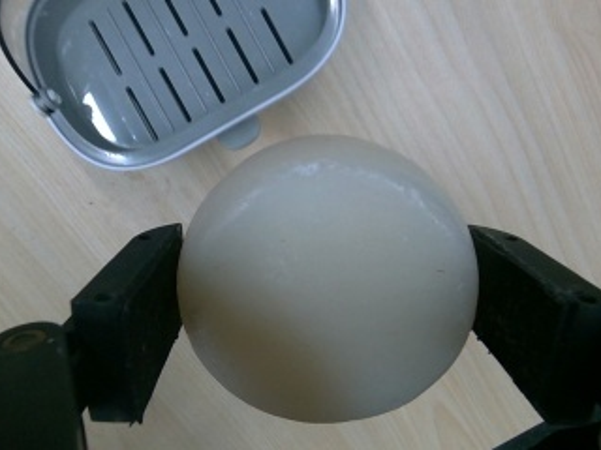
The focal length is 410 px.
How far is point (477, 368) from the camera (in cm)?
26.5
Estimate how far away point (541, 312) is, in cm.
7.1
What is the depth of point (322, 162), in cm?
7.6
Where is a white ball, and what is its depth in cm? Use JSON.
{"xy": [329, 270], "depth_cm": 7.8}
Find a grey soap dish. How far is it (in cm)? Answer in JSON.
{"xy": [153, 74], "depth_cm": 17.7}
